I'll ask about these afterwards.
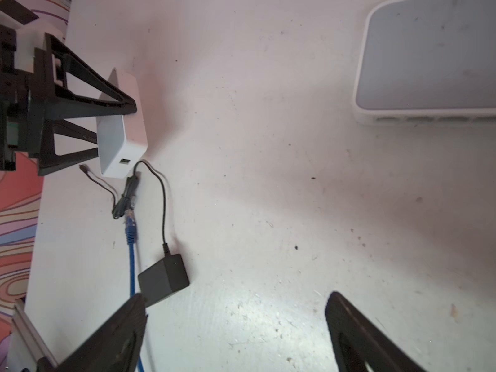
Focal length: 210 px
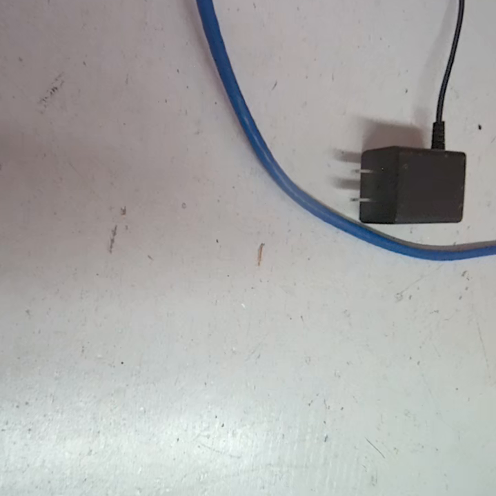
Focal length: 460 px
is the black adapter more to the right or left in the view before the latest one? left
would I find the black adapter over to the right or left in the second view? right
